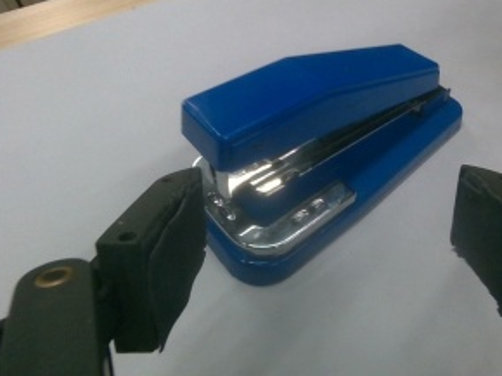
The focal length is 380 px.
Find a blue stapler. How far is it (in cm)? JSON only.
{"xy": [312, 132], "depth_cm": 12.1}
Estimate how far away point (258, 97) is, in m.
0.11
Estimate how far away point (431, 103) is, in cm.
17.3
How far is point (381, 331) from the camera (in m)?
0.12
